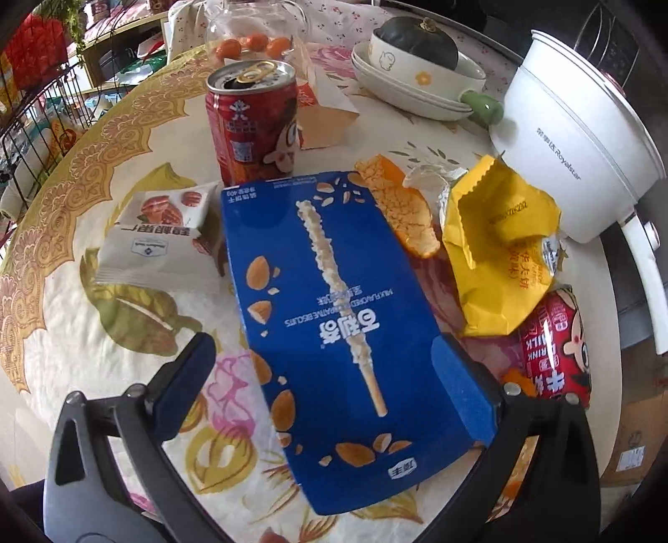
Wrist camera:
(1) So how far away from us is the surface at (375, 366) in this picture?
Solution: 104 mm
(2) I'd like the distance from the camera to the surface at (330, 326).
Solution: 110 mm
(3) From the camera, how far is the surface at (412, 232)?
Solution: 146 mm
(4) whats closer to the camera the surface at (149, 353) or the surface at (355, 147)
Solution: The surface at (149, 353)
